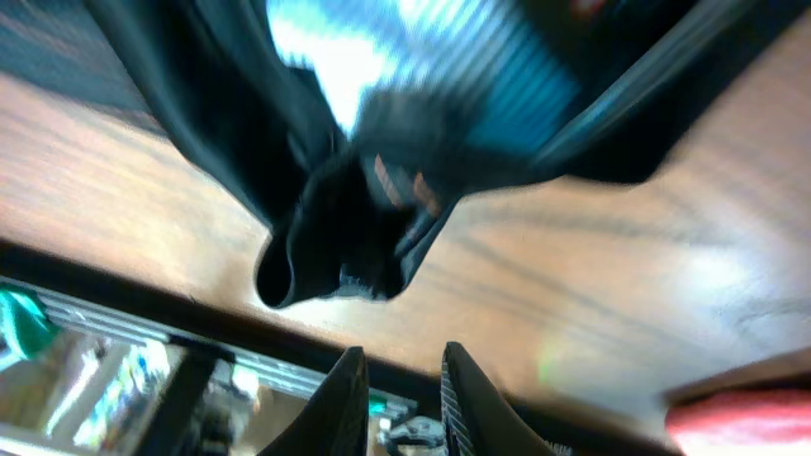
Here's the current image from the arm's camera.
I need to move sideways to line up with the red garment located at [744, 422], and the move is 0.193 m to the right.
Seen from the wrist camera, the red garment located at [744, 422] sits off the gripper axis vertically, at 0.125 m down.
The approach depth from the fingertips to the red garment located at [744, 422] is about 0.093 m.
